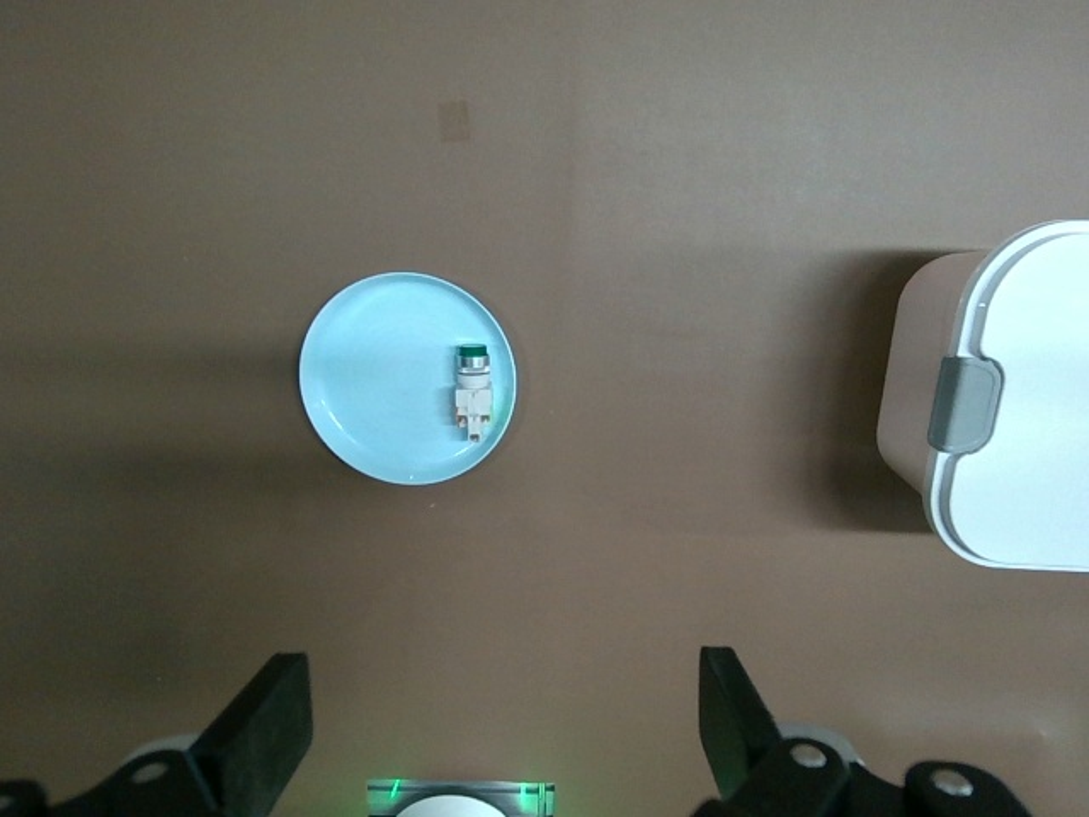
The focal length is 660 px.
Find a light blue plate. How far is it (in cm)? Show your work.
Position in the image: (380, 348)
Edges: (300, 378), (516, 378)
Span in pixels = 516 - 300 = 216 px
Actual span ≈ 18.6 cm
Distance = focal length · actual span / span in pixels = 660 · 18.6 / 216 = 56.8 cm
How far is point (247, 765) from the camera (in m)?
0.119
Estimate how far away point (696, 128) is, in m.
0.530
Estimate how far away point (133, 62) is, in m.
0.515
